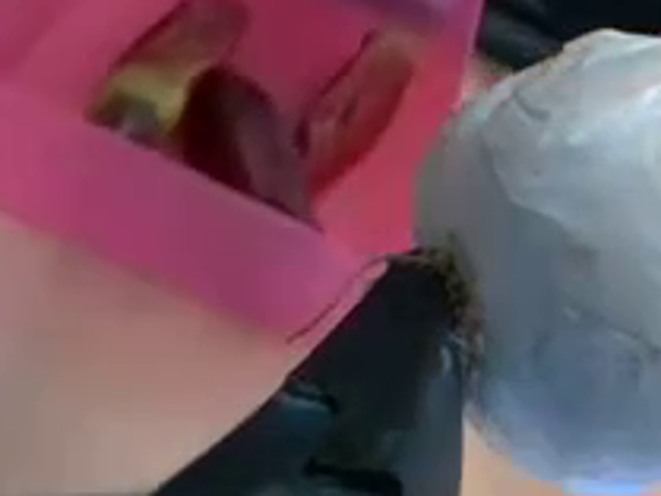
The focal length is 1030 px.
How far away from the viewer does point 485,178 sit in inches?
3.88

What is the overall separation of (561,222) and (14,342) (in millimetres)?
319

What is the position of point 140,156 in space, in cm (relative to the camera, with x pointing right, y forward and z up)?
(-6.4, 37.0, 3.3)

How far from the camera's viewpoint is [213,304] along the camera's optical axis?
0.421m

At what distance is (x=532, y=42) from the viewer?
0.631 metres

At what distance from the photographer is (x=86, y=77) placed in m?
0.470

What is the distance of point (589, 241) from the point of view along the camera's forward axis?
0.293ft

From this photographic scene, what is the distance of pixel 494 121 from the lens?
10.0 cm

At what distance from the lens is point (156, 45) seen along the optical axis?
0.458 metres

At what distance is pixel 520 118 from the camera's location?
0.319ft

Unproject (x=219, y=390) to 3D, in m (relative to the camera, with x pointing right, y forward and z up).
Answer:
(-0.039, 0.404, -0.052)

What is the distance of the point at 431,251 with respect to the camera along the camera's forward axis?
105 mm

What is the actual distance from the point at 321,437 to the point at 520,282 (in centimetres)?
3.1

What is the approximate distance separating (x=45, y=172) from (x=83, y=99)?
83 millimetres

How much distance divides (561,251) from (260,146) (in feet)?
1.148

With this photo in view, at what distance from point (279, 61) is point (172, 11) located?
0.222 ft

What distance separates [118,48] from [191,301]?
13.8 cm

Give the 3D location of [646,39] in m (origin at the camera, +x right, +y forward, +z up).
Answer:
(0.032, 0.099, 0.021)
